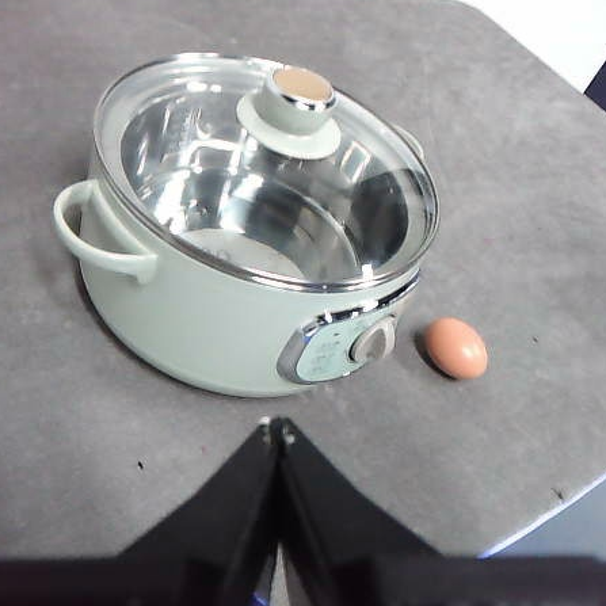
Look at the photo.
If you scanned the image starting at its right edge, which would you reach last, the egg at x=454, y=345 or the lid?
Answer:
the lid
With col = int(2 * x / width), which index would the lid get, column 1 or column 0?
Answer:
column 0
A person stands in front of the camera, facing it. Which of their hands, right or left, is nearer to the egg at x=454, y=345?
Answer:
left
